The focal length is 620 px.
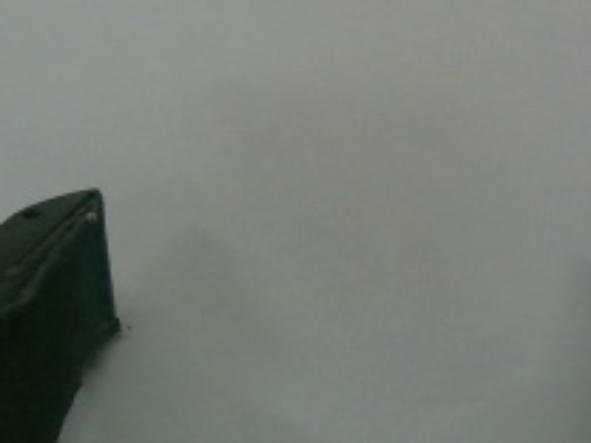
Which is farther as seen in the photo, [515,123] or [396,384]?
[515,123]

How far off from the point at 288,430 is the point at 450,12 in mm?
100

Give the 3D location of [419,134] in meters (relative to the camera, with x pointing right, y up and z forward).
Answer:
(0.025, 0.017, 0.122)

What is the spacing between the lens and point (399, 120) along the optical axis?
12.4 centimetres

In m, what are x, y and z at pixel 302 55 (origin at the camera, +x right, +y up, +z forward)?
(0.002, 0.037, 0.136)

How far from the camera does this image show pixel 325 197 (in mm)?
115

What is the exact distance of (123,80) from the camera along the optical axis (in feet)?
0.439

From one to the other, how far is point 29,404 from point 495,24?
0.399ft

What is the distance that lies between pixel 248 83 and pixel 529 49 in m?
0.063

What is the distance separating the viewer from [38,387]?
0.240ft

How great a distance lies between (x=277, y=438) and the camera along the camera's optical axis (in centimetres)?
9.8

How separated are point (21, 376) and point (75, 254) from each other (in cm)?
1.7

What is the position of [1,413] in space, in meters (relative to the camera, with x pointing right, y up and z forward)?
(-0.030, -0.020, 0.066)

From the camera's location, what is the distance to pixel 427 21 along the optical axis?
0.460 feet

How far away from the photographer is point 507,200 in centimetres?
11.2

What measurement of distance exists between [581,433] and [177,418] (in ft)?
0.207

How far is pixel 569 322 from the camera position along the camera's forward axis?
105mm

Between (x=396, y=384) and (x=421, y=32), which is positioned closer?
(x=396, y=384)

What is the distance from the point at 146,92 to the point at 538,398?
0.096 meters

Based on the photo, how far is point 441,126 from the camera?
0.123 metres

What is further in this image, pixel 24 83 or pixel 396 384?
pixel 24 83
